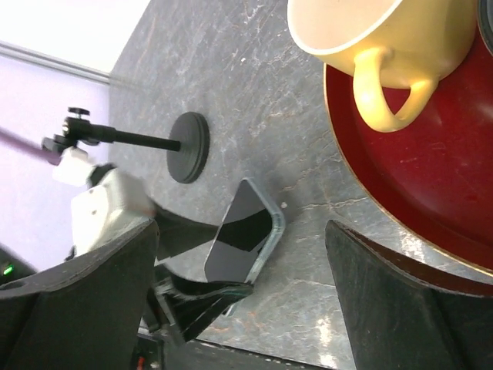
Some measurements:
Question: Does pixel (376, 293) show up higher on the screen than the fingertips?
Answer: no

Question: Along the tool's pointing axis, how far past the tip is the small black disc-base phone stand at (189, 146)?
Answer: approx. 25.2 cm

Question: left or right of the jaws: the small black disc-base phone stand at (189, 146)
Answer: left

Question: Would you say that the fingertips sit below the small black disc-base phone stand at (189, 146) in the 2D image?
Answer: yes

